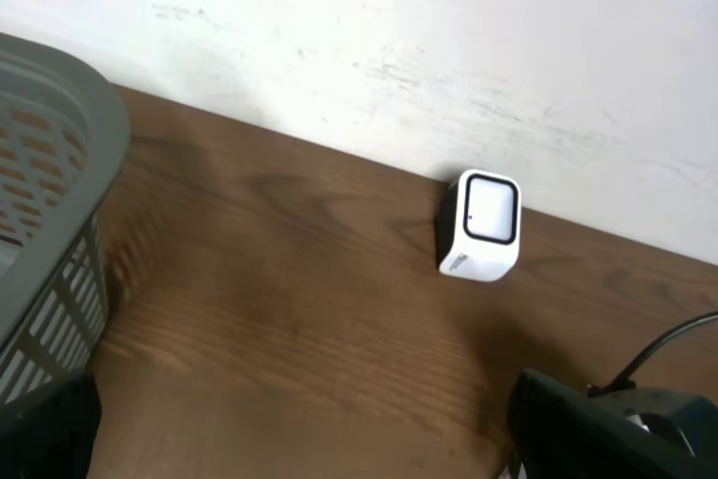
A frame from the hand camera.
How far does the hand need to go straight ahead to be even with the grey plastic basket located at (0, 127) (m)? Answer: About 0.246 m.
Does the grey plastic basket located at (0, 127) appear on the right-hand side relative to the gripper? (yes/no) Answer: No.
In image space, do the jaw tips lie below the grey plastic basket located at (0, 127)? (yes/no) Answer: Yes.
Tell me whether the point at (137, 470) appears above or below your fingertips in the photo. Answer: Below.
